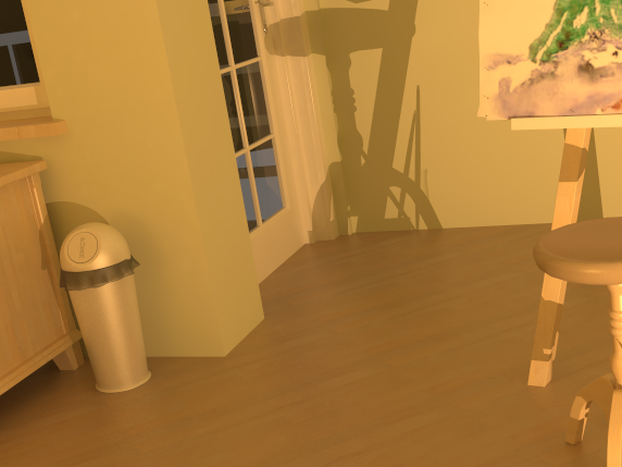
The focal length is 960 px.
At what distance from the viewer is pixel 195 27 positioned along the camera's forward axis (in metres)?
3.15

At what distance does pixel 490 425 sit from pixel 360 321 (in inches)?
37.0

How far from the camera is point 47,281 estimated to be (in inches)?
128

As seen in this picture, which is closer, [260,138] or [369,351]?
[369,351]

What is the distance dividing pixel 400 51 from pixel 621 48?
186 centimetres

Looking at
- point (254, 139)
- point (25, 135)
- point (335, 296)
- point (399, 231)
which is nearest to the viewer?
point (25, 135)

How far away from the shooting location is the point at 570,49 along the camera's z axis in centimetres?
243

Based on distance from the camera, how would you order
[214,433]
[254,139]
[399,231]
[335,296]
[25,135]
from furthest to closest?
[399,231]
[254,139]
[335,296]
[25,135]
[214,433]

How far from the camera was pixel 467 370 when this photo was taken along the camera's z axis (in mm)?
2825

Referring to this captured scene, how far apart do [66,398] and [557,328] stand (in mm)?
1554

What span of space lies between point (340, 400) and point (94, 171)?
3.72ft

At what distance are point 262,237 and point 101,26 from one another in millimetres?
1258

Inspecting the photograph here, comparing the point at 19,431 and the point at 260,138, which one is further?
the point at 260,138

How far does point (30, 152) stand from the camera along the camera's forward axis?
3.26 metres

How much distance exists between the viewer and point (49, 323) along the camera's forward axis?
325cm

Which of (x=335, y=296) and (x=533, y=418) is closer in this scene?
(x=533, y=418)

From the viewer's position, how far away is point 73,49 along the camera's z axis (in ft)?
10.1

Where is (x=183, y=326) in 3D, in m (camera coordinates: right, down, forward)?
(-0.43, 0.31, 3.26)

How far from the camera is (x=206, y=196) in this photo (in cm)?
317

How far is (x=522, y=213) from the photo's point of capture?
13.7 ft

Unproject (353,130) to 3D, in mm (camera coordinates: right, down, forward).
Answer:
(193, -462, 4330)

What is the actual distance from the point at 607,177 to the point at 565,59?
1.68m

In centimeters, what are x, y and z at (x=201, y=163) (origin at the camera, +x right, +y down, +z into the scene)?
(-35, -23, 315)
